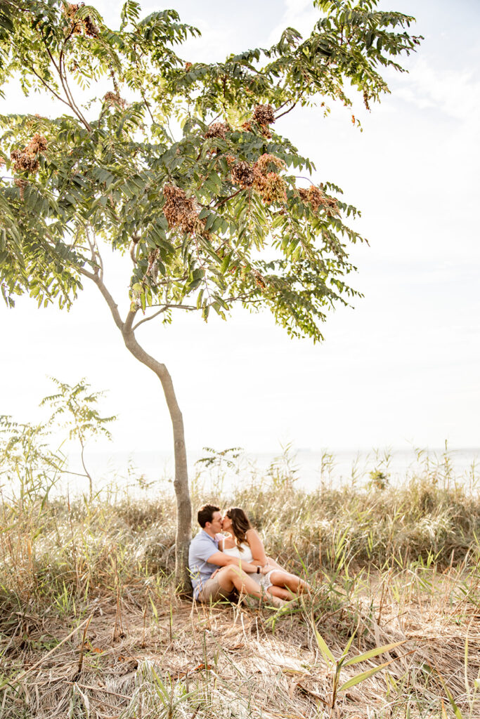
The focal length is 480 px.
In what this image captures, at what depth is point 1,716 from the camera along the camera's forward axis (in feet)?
7.00

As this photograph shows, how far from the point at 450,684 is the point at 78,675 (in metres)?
2.00

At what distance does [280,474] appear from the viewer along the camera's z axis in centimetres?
684

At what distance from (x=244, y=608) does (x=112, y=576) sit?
1212 millimetres

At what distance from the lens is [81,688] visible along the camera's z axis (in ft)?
8.09

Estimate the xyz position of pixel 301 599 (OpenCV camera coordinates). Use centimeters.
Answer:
(41, 159, 319)

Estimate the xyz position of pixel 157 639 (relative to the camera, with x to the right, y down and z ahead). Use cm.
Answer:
(-52, 176, 302)

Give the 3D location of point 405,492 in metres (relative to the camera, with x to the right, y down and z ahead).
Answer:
(2.40, 1.93, 6.97)

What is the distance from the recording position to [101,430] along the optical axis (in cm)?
797

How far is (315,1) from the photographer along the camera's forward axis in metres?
3.39

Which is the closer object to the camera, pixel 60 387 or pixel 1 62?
pixel 1 62

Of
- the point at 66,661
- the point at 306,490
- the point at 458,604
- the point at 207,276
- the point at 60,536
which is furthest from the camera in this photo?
the point at 306,490

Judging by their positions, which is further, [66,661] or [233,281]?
[233,281]

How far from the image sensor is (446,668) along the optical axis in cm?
274

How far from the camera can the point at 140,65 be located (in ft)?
13.0

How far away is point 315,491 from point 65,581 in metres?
4.04

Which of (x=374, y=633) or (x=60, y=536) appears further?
(x=60, y=536)

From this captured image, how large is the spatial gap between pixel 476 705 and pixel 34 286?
159 inches

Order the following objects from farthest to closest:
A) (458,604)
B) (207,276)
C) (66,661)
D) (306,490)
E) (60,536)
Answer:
(306,490) > (60,536) > (458,604) > (66,661) > (207,276)

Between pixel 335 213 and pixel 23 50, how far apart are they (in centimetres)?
319

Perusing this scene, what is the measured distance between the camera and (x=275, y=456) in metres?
6.82

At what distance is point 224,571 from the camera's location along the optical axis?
13.5ft

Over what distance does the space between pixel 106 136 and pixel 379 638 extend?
3.90 m
